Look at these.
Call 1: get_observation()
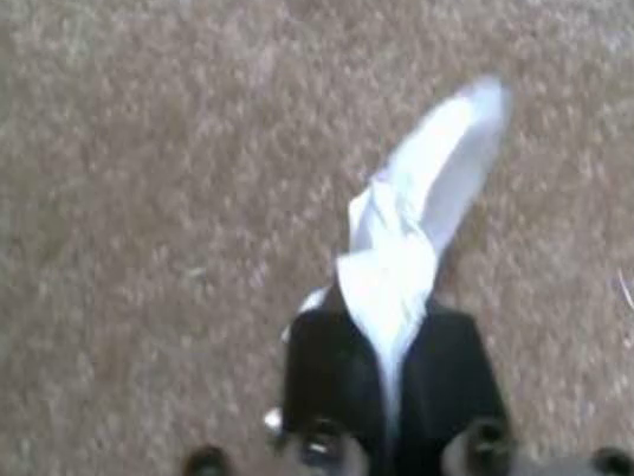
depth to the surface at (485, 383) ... 102mm
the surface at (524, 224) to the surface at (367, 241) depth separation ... 38mm
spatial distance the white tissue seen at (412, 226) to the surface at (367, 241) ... 12mm
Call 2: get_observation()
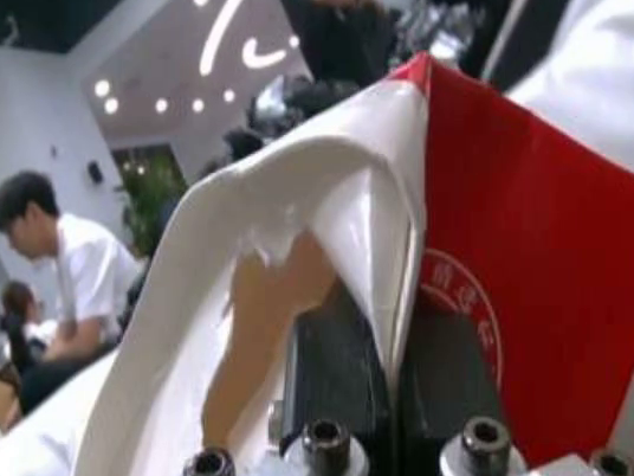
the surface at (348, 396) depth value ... 106mm
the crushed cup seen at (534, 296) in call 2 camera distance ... 156mm
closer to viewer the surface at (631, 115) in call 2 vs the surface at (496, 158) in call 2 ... The surface at (496, 158) in call 2
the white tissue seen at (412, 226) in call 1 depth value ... 136mm
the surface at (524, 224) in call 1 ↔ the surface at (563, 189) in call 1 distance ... 18mm
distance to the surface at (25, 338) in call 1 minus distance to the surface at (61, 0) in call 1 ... -50mm
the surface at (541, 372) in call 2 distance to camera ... 153mm
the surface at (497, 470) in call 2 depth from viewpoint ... 90mm
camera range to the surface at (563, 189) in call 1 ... 177mm
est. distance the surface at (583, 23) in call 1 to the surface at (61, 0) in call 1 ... 181mm
